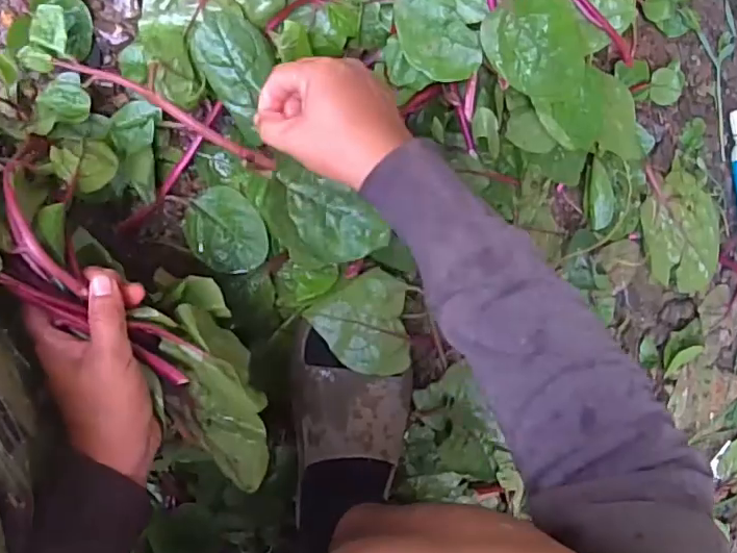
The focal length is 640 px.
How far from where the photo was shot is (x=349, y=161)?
384 millimetres

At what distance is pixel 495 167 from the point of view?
556mm

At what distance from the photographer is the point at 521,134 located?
540 mm

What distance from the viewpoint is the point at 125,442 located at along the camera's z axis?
1.089 ft

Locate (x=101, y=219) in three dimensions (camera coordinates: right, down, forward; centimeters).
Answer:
(-22.5, -5.0, 50.9)

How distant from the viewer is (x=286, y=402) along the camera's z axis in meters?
0.568

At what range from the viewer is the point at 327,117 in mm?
384

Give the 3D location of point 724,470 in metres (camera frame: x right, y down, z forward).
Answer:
(0.482, 0.227, 0.711)

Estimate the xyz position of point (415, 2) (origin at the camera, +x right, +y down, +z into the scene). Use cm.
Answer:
(4.7, -20.3, 45.5)

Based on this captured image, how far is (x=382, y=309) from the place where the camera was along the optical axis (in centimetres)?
54.0

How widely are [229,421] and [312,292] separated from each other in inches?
5.69

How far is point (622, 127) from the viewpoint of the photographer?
57.4 cm

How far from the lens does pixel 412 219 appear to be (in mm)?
372
